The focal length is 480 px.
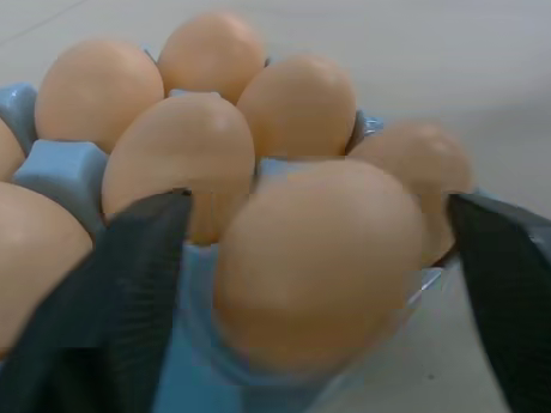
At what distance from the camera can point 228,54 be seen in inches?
7.12

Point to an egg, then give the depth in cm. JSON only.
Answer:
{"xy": [316, 265], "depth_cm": 8.6}

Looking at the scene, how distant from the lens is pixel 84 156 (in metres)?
0.146

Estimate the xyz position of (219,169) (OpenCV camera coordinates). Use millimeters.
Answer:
(-15, -10, 132)

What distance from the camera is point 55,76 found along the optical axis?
0.538 feet

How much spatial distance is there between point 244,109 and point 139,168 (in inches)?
1.87

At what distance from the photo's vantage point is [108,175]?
0.139 meters

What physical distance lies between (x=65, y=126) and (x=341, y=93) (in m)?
0.095

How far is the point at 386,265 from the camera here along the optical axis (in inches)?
3.51

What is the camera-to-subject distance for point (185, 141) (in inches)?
5.27

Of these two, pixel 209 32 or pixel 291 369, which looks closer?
pixel 291 369

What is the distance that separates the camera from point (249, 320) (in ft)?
0.293

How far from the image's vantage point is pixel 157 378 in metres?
0.077

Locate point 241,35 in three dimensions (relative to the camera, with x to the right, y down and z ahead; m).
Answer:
(-0.014, -0.069, 0.185)

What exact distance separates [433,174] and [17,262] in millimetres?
106

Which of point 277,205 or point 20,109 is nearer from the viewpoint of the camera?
point 277,205

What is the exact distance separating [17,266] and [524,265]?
0.336 feet
